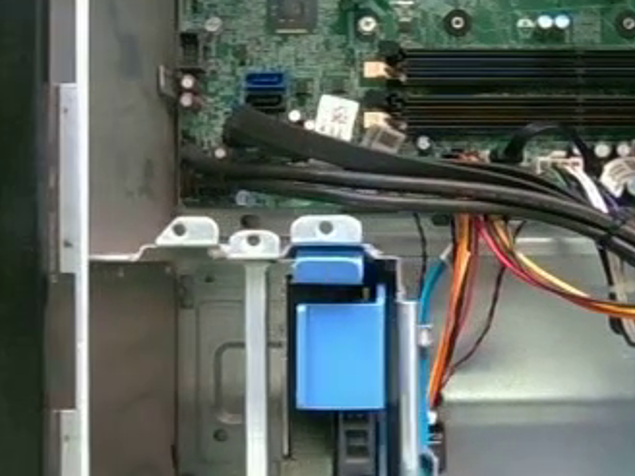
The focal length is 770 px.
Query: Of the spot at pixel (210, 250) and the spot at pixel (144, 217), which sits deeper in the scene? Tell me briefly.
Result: It would be the spot at pixel (144, 217).
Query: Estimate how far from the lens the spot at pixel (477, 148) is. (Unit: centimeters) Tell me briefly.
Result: About 32.4 cm.
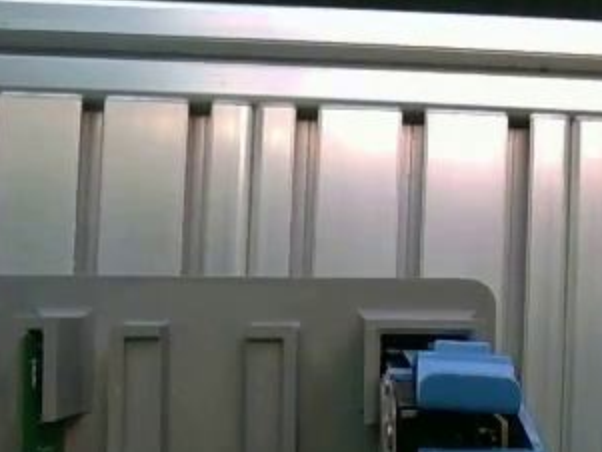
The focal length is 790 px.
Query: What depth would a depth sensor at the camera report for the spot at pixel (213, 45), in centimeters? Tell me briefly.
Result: The camera is 30.6 cm from the spot at pixel (213, 45).
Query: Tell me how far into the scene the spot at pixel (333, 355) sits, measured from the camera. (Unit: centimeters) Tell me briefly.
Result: The depth is 27.9 cm.
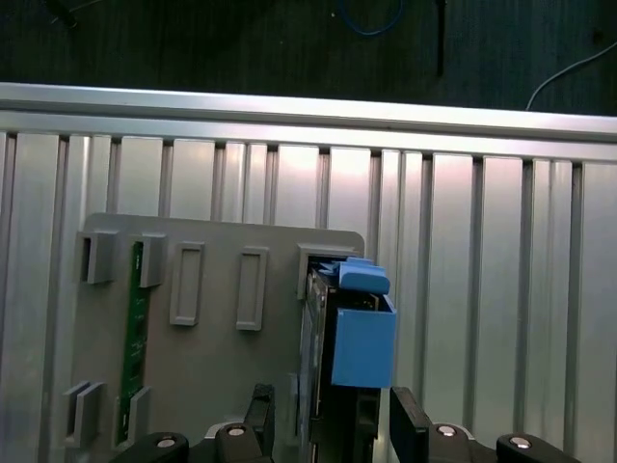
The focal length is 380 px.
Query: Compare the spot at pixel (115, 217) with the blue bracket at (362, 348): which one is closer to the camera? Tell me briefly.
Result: The blue bracket at (362, 348), I think.
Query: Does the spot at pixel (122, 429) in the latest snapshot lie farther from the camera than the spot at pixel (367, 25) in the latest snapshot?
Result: No
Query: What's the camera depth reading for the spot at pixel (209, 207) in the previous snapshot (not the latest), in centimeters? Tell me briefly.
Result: The depth is 29.9 cm.
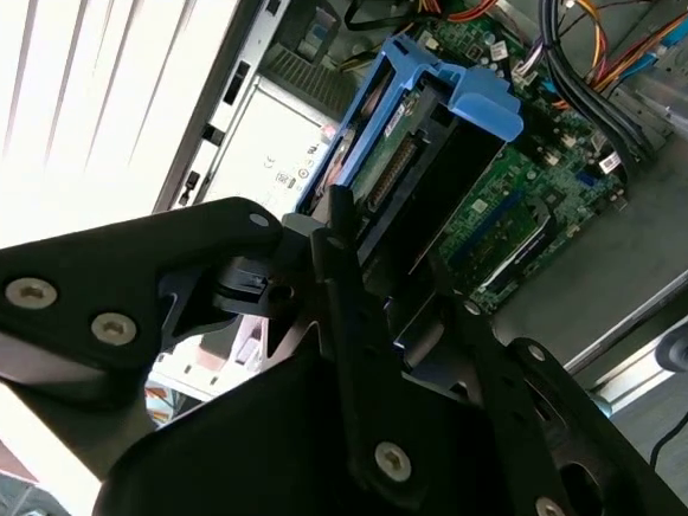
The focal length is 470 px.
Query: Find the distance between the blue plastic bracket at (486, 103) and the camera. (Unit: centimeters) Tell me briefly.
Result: Around 11.1 cm.
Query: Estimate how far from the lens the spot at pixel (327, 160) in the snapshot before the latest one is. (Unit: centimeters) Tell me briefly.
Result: Close to 29.4 cm.
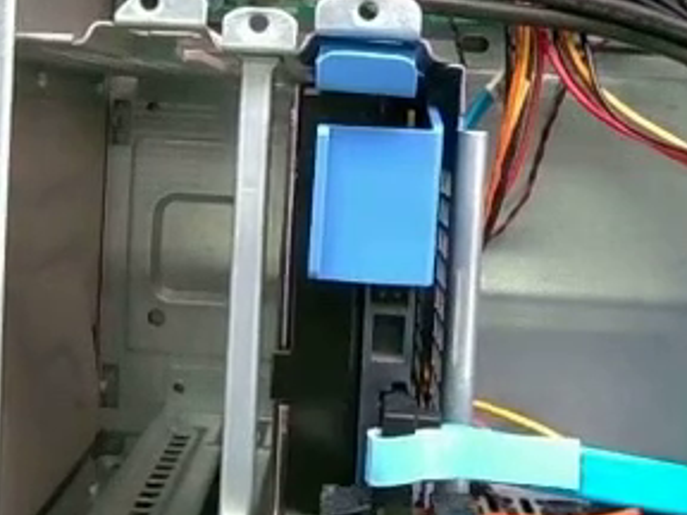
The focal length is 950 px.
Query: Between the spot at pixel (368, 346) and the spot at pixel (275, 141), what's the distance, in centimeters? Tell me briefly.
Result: Approximately 3.9 cm.
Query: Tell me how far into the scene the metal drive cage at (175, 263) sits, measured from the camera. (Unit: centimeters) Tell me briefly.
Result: The metal drive cage at (175, 263) sits about 31.5 cm away.
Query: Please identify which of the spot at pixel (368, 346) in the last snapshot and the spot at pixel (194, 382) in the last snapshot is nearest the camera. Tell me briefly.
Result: The spot at pixel (368, 346) in the last snapshot is in front.
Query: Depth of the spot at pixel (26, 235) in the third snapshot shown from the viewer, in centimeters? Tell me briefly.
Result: Around 28.1 cm.
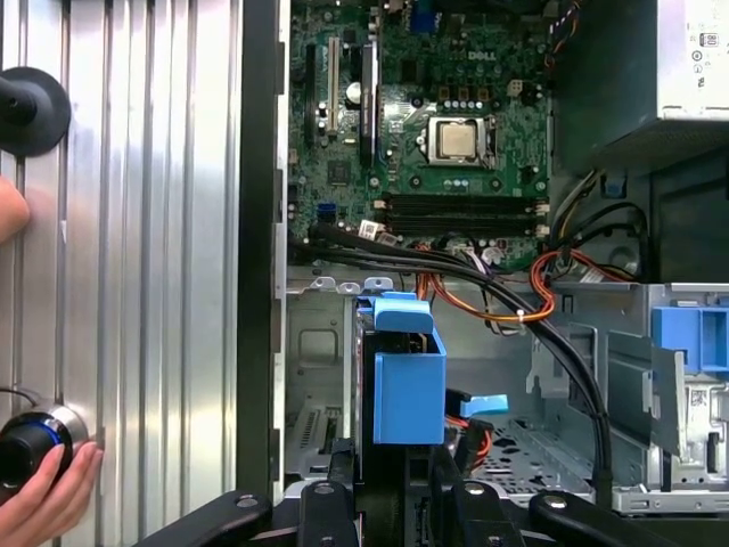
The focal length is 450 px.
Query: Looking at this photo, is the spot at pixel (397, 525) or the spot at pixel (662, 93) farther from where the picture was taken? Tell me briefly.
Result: My answer is the spot at pixel (662, 93).
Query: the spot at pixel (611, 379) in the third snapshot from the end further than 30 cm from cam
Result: Yes
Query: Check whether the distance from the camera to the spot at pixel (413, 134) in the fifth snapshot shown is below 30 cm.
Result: Yes
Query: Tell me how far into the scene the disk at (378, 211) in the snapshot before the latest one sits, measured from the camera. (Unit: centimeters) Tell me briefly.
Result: 15.6 cm.
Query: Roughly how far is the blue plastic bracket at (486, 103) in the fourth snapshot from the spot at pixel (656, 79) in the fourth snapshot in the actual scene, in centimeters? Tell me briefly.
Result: They're about 29.6 cm apart.
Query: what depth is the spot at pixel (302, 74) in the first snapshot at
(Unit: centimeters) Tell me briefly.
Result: It's 33.6 cm away.
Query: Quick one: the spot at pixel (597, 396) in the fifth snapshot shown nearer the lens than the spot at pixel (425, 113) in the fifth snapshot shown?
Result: No
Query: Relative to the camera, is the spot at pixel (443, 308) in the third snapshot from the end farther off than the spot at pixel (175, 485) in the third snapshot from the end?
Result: Yes
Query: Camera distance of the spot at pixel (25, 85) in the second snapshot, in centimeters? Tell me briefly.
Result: Close to 30.9 cm.
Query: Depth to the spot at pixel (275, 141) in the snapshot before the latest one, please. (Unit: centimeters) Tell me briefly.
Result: About 16.6 cm.
